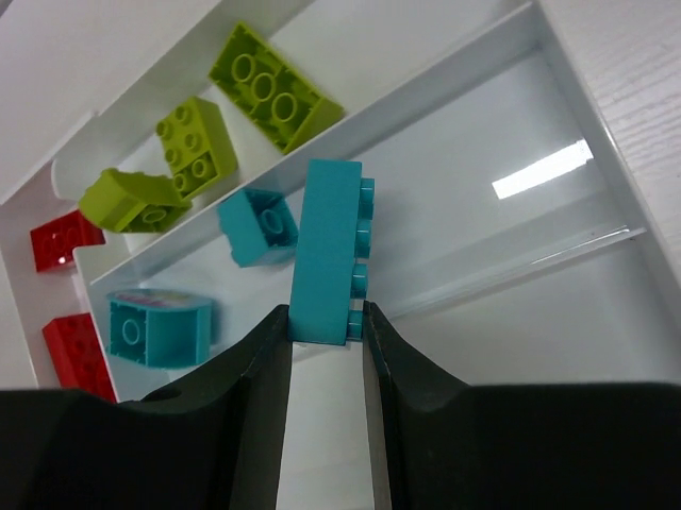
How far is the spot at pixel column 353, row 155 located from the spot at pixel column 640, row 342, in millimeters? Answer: ~137 mm
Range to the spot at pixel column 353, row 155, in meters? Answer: ~0.197 m
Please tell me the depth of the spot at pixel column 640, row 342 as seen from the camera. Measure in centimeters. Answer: ~15.1 cm
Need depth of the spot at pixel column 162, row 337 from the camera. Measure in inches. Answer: ~8.3 in
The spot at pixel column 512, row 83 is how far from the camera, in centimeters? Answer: ~16.5 cm
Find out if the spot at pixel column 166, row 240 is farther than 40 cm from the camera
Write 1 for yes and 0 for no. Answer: 0
